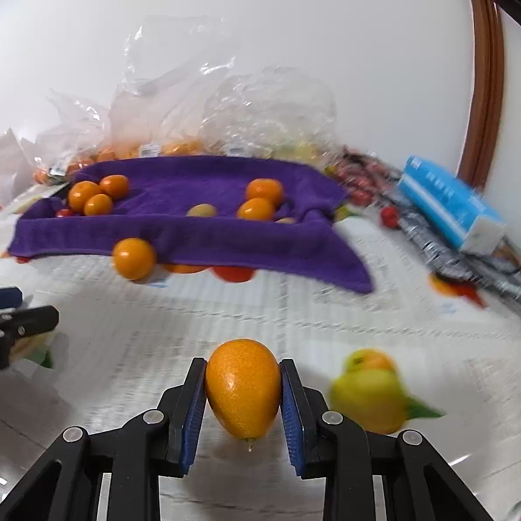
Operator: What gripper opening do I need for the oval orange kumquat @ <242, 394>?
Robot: About 3.7 cm, judging by the image.
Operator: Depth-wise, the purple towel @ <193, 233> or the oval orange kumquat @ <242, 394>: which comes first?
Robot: Looks like the oval orange kumquat.
